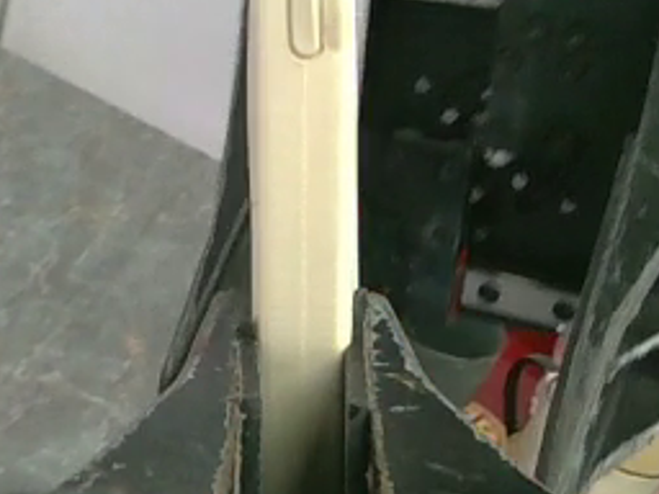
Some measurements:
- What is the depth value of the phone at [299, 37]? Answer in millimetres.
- 109 millimetres
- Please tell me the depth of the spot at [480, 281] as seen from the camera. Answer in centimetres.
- 26.3 centimetres
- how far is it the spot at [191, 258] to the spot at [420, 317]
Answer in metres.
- 0.516 metres
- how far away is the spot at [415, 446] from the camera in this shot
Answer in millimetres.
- 91 millimetres
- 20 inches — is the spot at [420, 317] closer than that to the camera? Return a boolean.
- True
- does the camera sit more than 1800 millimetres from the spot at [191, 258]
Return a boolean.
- False
